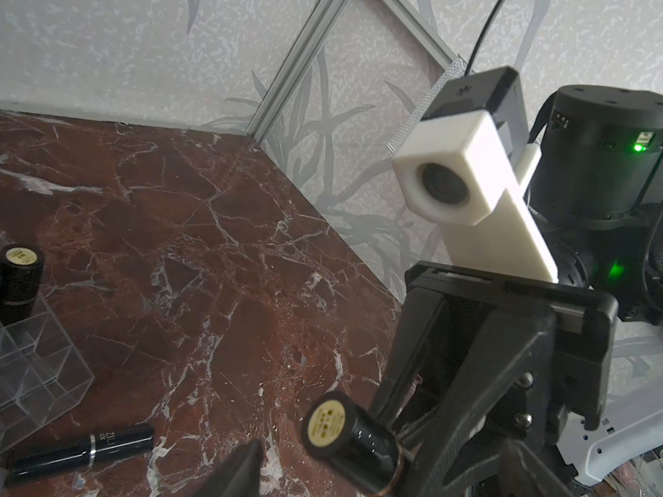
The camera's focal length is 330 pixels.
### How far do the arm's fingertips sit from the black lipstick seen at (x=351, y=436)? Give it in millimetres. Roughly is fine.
12

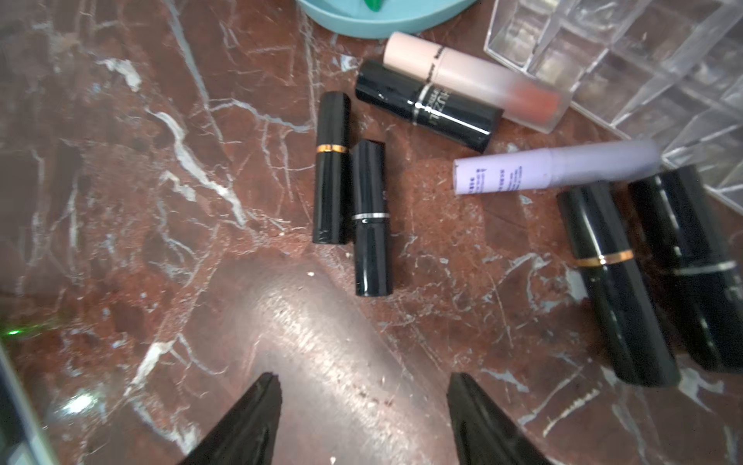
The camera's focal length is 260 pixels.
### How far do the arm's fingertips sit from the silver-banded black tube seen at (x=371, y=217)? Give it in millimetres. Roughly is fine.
69

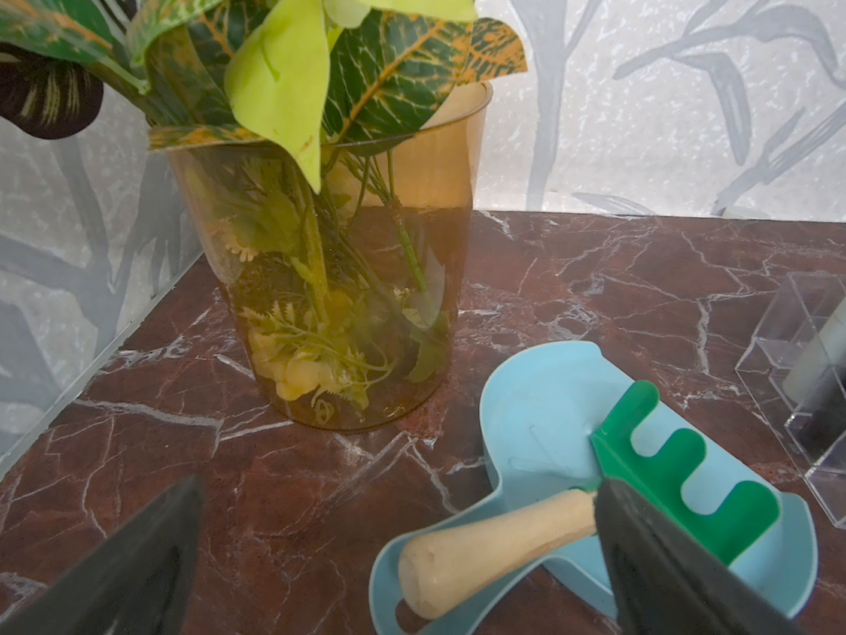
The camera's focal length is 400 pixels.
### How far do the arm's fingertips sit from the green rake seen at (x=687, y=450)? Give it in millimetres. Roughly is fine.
169

